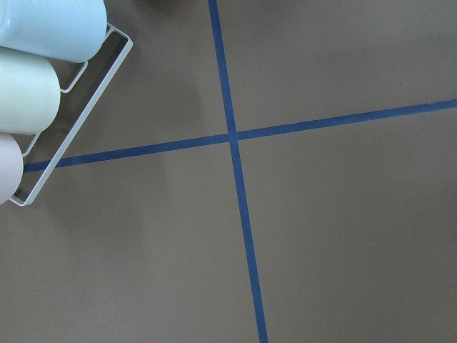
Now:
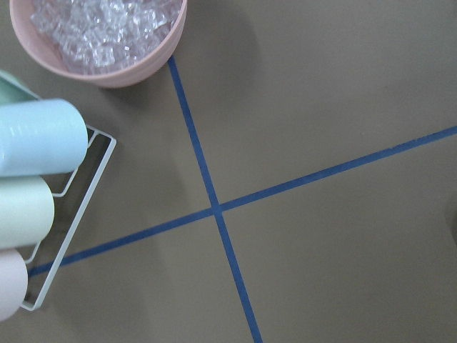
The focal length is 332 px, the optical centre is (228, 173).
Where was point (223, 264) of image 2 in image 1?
[230, 195]
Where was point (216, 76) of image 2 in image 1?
out of view
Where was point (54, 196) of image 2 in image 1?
[60, 88]
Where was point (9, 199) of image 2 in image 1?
[12, 75]
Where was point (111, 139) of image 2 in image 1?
[128, 40]
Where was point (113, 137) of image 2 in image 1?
[130, 38]
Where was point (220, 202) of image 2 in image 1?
[238, 130]
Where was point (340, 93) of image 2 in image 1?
[389, 33]
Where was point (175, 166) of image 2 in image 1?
[195, 81]
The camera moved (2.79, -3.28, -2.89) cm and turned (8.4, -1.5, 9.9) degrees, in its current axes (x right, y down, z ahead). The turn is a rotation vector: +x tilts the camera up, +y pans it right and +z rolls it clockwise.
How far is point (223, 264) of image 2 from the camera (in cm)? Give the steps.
Same point in image 1: (230, 195)
Lens distortion: small
With the camera's turn undone = (230, 195) rotated by (-8.4, 1.5, -9.9) degrees = (247, 243)
Parallax in x = 247 - 223 = 24 px
Pixels from centre = 247 - 228 = 19 px
Depth = (focal length * move right - pixels from centre * move ahead) / parallax = (332 * 2.79 - 19 * (-2.89)) / 24 = (926.28 - (-54.91)) / 24 = 981.19 / 24 = 40.9 cm
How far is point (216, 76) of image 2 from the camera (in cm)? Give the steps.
Same point in image 1: out of view, so can't triangulate
Depth by eye ≈ 45.2 cm
